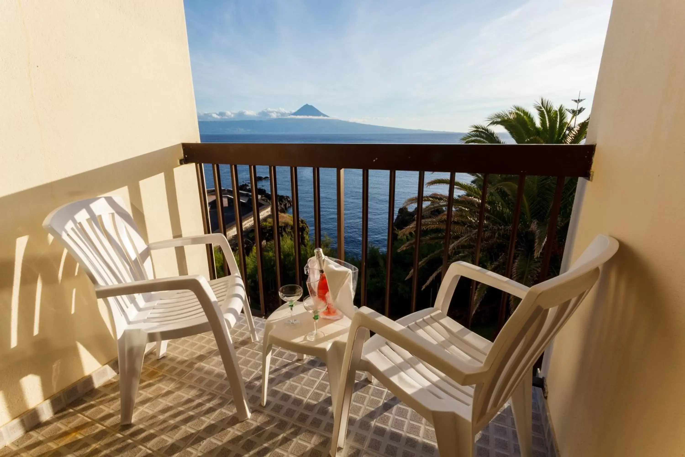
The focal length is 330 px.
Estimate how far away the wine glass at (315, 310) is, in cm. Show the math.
Edge pixels: (310, 282), (310, 340)
Real size ≈ 26.6 cm
Size in pixels = 340 − 282 = 58 px
Distance = focal length × real size ÷ size in pixels = 330 × 26.6 ÷ 58 = 151.3 cm
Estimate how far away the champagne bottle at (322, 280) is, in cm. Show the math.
Edge pixels: (315, 248), (328, 314)
Real size ≈ 30.8 cm
Size in pixels = √((328 − 315)² + (314 − 248)²) = 67 px
Distance = focal length × real size ÷ size in pixels = 330 × 30.8 ÷ 67 = 151.7 cm
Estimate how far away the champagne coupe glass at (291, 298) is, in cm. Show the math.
Edge pixels: (296, 284), (290, 324)
Real size ≈ 19.3 cm
Size in pixels = √((296 − 290)² + (324 − 284)²) = 40 px
Distance = focal length × real size ÷ size in pixels = 330 × 19.3 ÷ 40 = 159.2 cm
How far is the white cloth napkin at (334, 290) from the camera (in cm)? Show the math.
Edge pixels: (320, 250), (321, 316)
Real size ≈ 30.7 cm
Size in pixels = √((321 − 320)² + (316 − 250)²) = 66 px
Distance = focal length × real size ÷ size in pixels = 330 × 30.7 ÷ 66 = 153.5 cm
